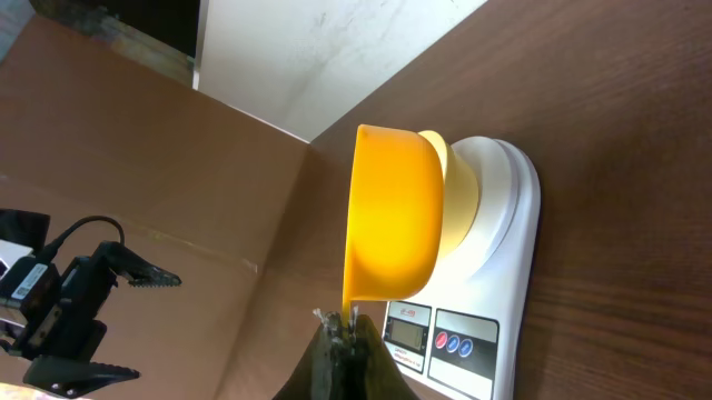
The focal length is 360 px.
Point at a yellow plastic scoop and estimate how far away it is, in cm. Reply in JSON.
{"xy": [394, 227], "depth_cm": 10.5}
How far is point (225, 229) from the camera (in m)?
1.006
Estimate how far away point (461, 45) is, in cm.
50.9
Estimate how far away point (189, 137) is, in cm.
101.8
